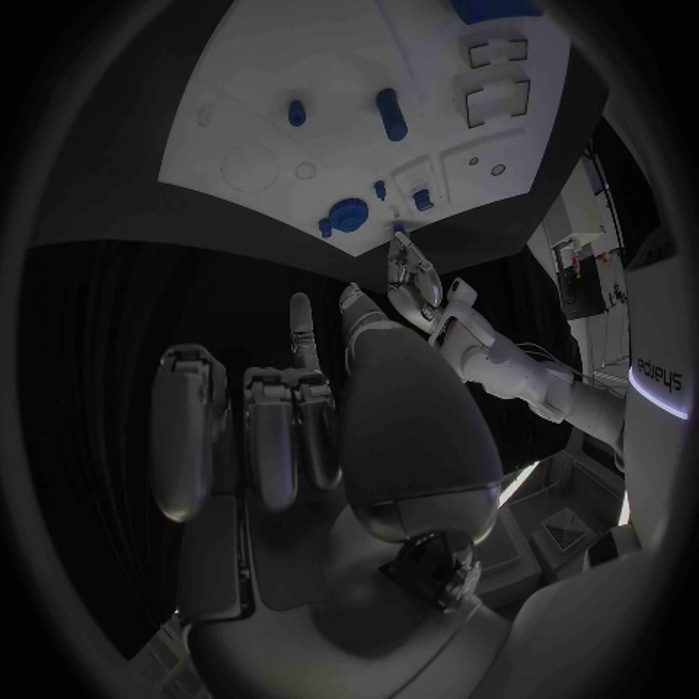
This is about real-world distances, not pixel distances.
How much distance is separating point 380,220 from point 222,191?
0.817 ft

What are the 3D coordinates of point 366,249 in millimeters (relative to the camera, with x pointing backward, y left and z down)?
(-414, -47, -177)

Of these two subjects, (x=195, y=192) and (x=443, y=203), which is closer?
(x=195, y=192)

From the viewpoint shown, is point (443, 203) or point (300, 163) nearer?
point (300, 163)

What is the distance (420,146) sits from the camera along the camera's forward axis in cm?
16.6

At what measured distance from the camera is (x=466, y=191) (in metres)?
0.235

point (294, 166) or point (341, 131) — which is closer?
point (341, 131)

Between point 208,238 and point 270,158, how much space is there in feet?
0.525

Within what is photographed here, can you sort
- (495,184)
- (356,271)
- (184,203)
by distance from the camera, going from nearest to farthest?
(184,203) < (495,184) < (356,271)

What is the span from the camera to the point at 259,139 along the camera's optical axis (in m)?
0.132

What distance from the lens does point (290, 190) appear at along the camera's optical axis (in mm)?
209

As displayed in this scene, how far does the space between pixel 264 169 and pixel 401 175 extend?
164 mm

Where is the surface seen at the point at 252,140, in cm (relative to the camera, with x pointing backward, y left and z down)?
(-13.0, 8.5, -15.5)

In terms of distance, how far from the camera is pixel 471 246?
45.8 centimetres

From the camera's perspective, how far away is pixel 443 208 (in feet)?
0.934

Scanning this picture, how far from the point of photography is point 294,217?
265 mm

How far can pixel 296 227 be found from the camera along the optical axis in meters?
0.293

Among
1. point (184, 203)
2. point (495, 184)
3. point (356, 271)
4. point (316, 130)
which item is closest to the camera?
point (316, 130)

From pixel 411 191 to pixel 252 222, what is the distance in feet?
0.760

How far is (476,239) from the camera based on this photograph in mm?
411

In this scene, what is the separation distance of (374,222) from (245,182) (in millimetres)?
217

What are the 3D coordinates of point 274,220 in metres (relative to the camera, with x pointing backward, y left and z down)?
(-0.260, 0.105, -0.155)
